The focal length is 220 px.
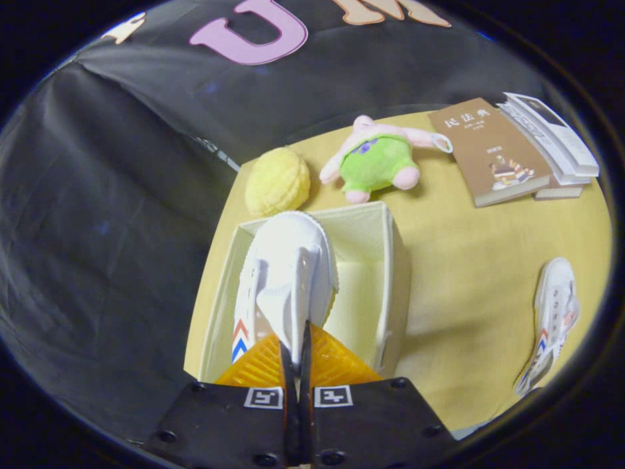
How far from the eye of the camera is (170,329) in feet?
1.836

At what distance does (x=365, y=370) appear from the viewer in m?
0.082

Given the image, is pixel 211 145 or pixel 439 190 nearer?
pixel 439 190

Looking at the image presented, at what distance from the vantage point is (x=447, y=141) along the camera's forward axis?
31.4 centimetres

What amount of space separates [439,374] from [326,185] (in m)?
0.472

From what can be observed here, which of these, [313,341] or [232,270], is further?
[232,270]

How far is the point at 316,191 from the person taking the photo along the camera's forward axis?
0.487 meters

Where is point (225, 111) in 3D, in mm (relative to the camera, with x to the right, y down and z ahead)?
(-288, -490, 596)

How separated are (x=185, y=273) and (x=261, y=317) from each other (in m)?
0.677

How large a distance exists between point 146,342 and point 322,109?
103.3 cm

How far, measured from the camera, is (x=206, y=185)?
775mm

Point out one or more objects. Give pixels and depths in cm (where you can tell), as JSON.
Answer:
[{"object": "open storage box", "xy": [393, 263], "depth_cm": 17.3}, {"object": "yellow ball", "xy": [277, 181], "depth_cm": 43.4}, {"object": "plush toy", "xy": [376, 159], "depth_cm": 31.4}, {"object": "white shoe", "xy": [286, 276]}]

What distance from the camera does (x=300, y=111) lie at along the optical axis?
1.977ft

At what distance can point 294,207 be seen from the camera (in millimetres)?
457

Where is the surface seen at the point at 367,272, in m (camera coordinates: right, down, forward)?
(0.087, 0.067, 0.331)

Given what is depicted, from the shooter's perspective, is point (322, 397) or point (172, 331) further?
point (172, 331)

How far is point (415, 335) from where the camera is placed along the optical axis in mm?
259

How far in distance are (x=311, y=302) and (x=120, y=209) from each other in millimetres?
679
